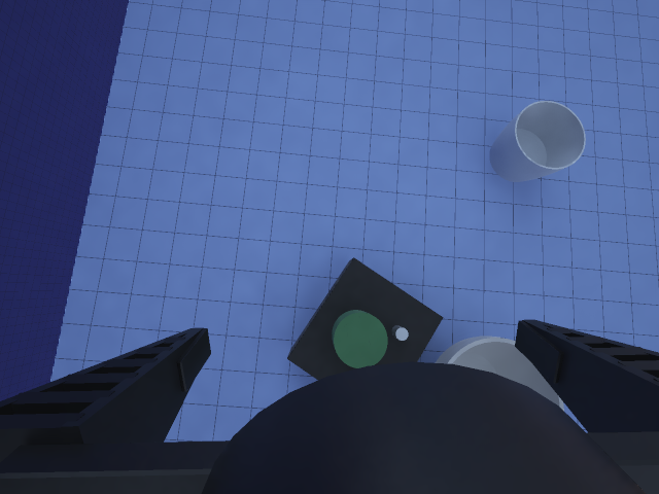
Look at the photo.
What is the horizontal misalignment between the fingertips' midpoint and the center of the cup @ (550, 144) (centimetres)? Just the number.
21.5

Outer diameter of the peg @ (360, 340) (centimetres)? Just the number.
3.5

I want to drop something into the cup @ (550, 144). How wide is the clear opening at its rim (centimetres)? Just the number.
5.5

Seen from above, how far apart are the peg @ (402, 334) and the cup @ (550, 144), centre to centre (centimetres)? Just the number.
19.4

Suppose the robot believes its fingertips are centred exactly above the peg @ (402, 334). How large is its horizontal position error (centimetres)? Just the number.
4.6

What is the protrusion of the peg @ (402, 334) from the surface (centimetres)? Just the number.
1.1

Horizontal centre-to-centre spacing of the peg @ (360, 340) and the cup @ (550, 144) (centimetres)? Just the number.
21.6

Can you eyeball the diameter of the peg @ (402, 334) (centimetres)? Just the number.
0.9

